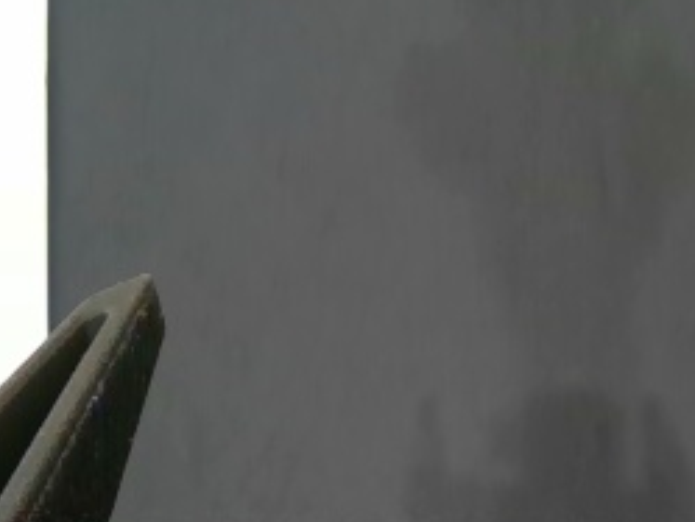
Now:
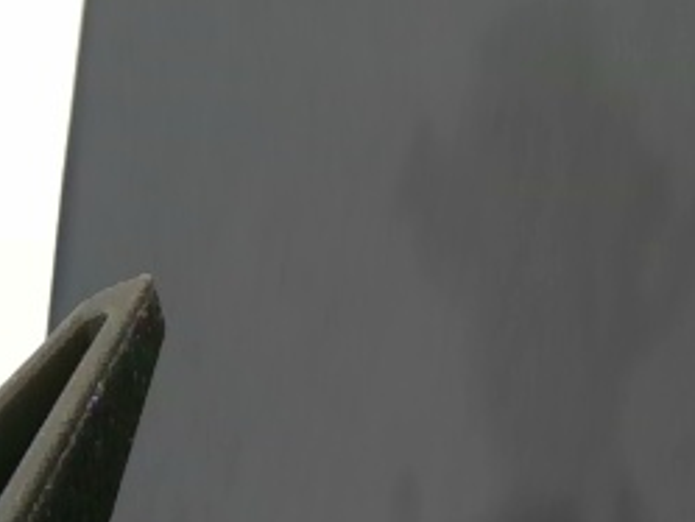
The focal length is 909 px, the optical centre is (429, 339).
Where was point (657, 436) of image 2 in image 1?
[677, 315]
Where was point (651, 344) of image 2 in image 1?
[668, 219]
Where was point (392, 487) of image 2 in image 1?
[404, 383]
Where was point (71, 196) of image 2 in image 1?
[51, 101]
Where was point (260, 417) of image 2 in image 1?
[265, 319]
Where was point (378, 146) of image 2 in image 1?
[368, 24]
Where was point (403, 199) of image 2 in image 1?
[398, 80]
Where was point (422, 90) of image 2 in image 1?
out of view
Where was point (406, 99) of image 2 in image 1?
out of view
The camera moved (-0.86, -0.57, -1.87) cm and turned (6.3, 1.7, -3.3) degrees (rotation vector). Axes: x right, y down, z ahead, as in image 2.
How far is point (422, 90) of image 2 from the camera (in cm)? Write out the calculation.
In image 1: out of view, so can't triangulate
Estimated depth: about 48.2 cm
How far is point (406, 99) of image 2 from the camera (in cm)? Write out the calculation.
In image 1: out of view, so can't triangulate
Estimated depth: about 48.3 cm
